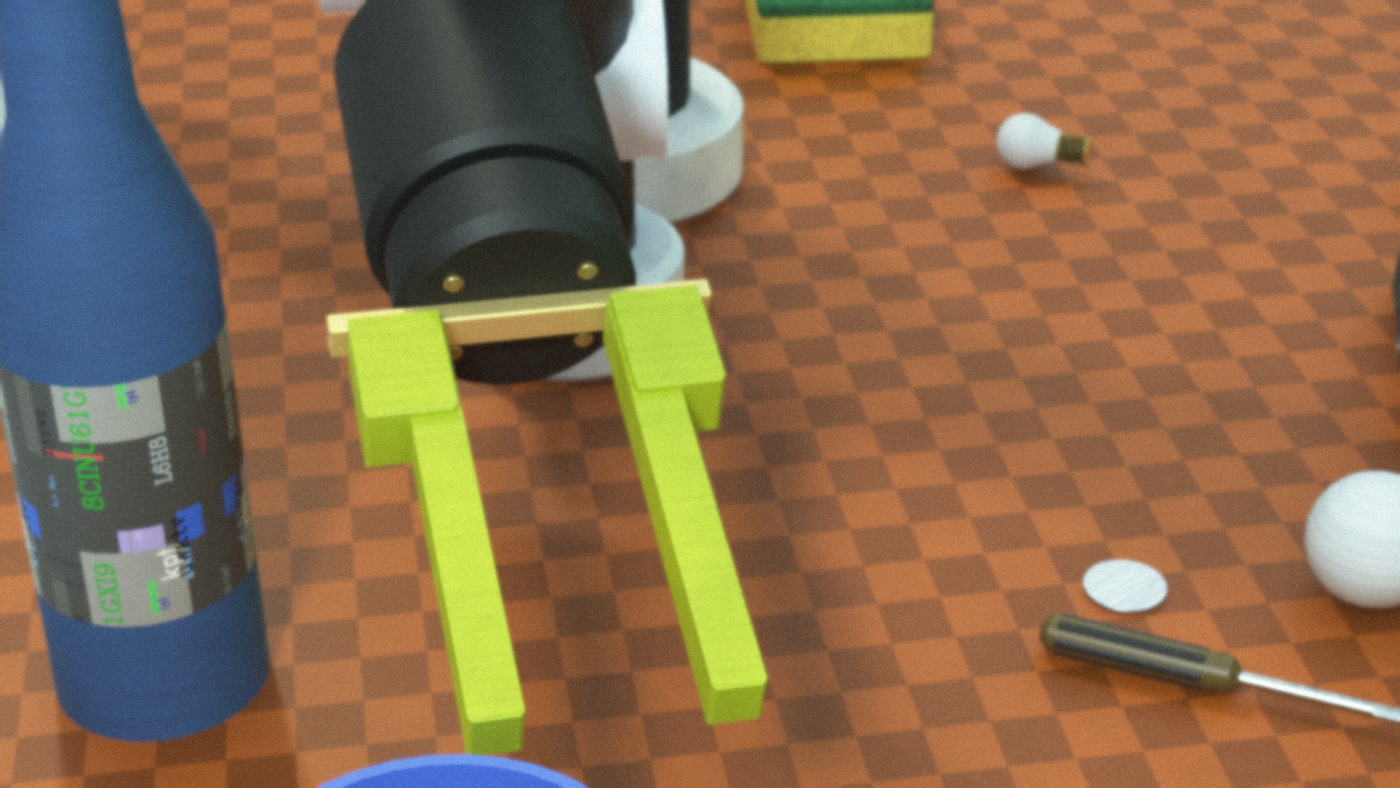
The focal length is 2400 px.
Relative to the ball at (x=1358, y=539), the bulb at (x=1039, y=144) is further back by 0.244 m.
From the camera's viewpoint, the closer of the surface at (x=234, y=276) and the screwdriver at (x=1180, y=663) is the screwdriver at (x=1180, y=663).
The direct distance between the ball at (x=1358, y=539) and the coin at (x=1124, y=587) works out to 0.069 m.
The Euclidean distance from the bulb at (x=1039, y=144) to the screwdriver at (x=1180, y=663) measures 0.309 m.
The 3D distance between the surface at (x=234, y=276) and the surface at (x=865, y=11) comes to 0.300 m.
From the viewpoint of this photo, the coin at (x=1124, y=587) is 0.711 m away.
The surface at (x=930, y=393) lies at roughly 0.804 m from the camera.
